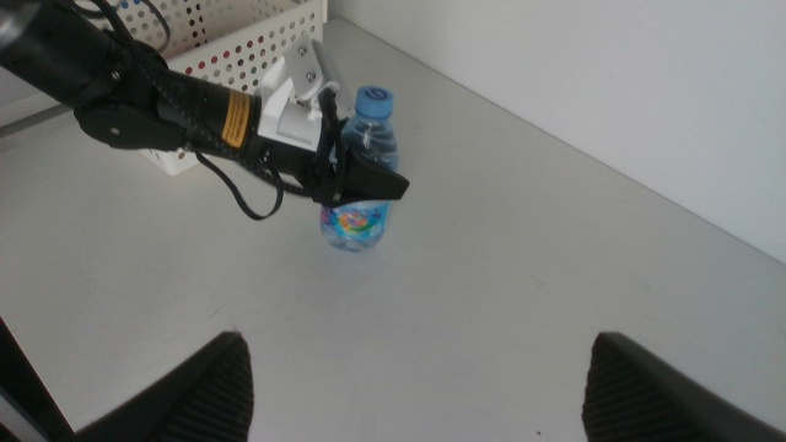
the bottle at pixel (353,221) forward offset from fingertips along the gripper's axis: 367 mm
